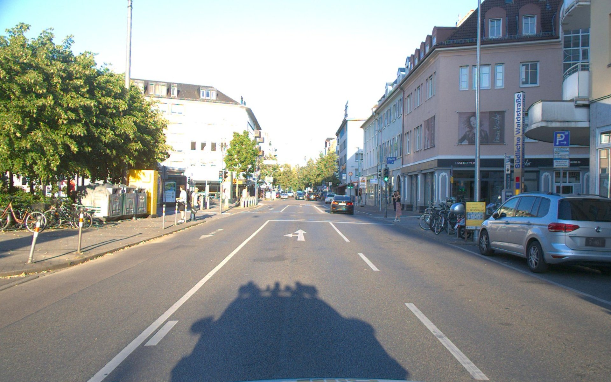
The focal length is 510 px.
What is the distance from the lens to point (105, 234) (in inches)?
677

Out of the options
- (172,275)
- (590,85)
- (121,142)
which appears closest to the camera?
(172,275)

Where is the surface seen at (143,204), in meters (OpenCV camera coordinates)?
(-8.36, 0.79, 25.77)

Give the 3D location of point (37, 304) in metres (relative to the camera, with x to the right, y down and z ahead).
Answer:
(-3.86, 1.56, 7.25)

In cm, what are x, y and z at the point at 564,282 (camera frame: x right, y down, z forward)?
(457, 162, 926)

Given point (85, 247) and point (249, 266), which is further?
point (85, 247)

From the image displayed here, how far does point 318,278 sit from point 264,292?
1.50 metres

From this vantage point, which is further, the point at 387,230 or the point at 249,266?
the point at 387,230

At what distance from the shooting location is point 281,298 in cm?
717

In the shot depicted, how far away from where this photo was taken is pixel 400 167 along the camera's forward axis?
162 feet

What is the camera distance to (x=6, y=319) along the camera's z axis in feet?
21.2

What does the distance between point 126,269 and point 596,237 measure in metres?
9.28

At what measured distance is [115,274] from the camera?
959 centimetres

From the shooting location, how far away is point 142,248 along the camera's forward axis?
45.8ft

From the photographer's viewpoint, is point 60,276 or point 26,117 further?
point 26,117

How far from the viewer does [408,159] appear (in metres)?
45.5

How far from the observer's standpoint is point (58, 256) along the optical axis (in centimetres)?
1191

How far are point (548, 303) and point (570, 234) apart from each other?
3.37 metres

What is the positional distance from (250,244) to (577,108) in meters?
11.5

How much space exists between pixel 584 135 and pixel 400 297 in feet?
52.0

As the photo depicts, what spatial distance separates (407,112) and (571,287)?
38.7 metres

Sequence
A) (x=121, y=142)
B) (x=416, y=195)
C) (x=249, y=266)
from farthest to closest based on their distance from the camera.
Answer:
(x=416, y=195)
(x=121, y=142)
(x=249, y=266)

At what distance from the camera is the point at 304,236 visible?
56.1ft
